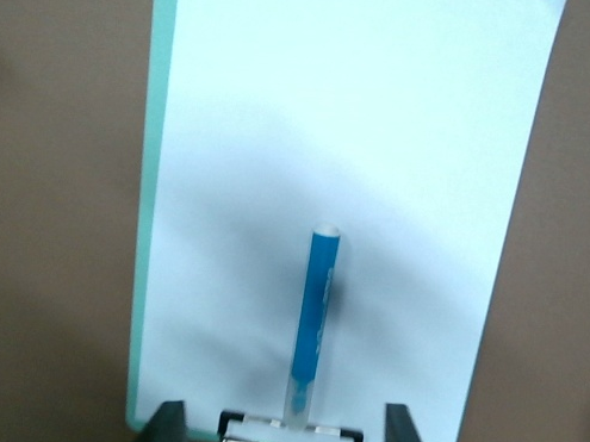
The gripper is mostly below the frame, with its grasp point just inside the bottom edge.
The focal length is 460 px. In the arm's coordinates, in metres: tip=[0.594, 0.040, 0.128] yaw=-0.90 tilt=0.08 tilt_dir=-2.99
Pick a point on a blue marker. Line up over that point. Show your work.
Blue marker: pixel (314, 315)
Spot straight below the gripper: (306, 320)
Offset right in the picture ≈ 0.004 m
Offset up in the picture ≈ 0.003 m
Picture right, in the arm's axes = (cos(yaw), sin(yaw)) = (cos(-0.90), sin(-0.90)) = (0.622, -0.783)
Picture up, in the arm's axes = (-sin(yaw), cos(yaw)) = (0.783, 0.622)
Move = offset right * picture right + offset up * picture up = 0.004 * (0.622, -0.783) + 0.003 * (0.783, 0.622) = (0.005, -0.001) m
New position = tip + move = (0.594, 0.040) + (0.005, -0.001) = (0.599, 0.039) m
Distance to move = sqrt(0.005^2 + (-0.001)^2) = 0.005 m
Lined up before the move (within 0.02 m)? 0.005 < 0.02, so yes
